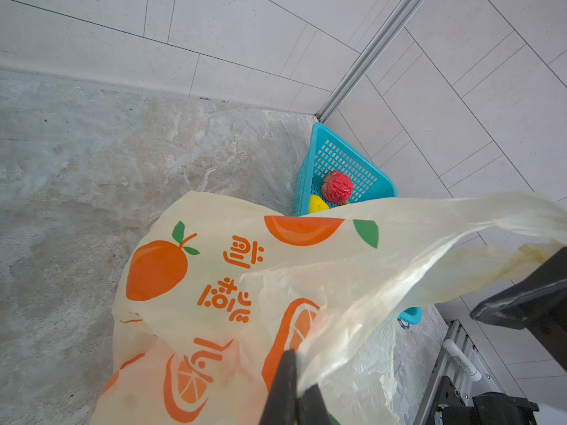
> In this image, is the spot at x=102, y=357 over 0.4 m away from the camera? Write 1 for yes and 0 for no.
0
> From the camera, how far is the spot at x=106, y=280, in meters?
0.272 m.
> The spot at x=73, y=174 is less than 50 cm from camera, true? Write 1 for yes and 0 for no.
1
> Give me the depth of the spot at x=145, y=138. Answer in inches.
15.6 in.
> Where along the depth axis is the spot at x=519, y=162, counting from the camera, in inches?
20.7 in.
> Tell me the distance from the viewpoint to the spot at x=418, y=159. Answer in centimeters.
66.4 cm.
